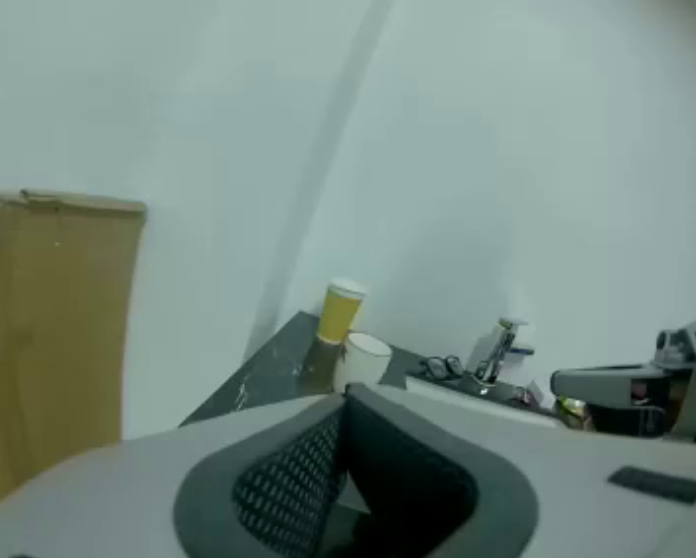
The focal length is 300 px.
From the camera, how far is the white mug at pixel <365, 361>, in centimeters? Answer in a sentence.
From the lens, the white mug at pixel <365, 361> is about 42.7 cm away.
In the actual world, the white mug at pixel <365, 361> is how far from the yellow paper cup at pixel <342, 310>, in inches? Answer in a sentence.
Taking depth into account, the white mug at pixel <365, 361> and the yellow paper cup at pixel <342, 310> are 7.9 in apart.
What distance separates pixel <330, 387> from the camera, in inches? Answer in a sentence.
The estimated depth of pixel <330, 387> from the camera is 18.8 in.
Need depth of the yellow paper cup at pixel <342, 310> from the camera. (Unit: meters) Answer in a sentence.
The estimated depth of the yellow paper cup at pixel <342, 310> from the camera is 0.616 m.
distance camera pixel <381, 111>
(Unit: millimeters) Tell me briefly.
Looking through the camera, pixel <381, 111> is about 660 mm away.
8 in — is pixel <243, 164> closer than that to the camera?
nope
